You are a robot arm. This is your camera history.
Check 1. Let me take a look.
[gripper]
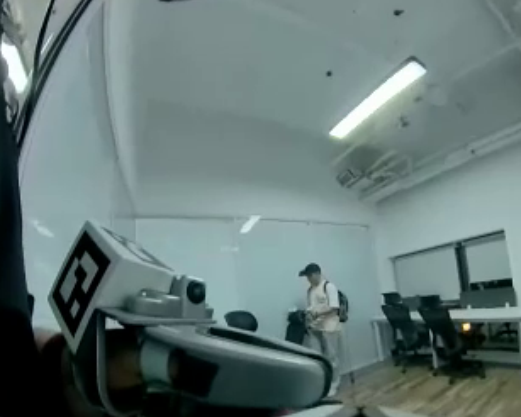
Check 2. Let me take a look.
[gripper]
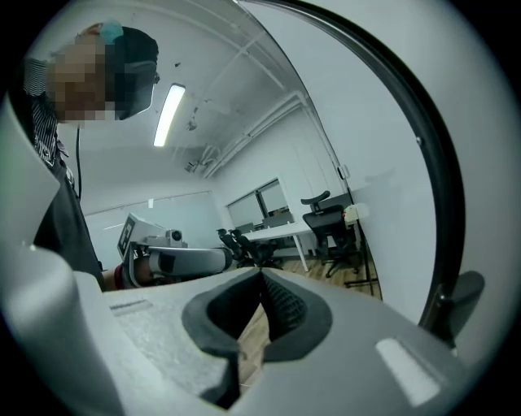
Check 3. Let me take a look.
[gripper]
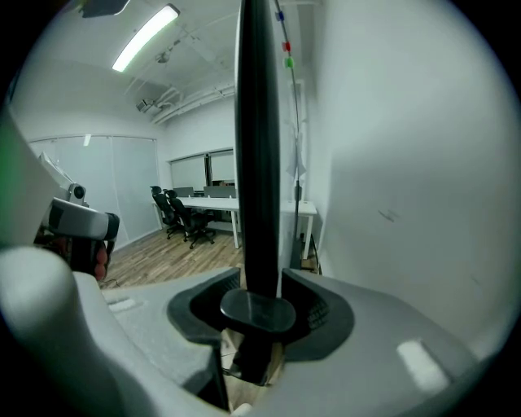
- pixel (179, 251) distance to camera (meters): 2.09
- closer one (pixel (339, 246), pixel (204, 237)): pixel (339, 246)
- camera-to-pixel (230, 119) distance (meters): 2.24
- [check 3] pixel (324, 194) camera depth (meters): 1.65
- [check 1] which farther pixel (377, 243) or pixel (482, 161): pixel (377, 243)
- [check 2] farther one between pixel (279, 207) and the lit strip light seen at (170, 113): pixel (279, 207)
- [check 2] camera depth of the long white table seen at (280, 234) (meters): 2.13
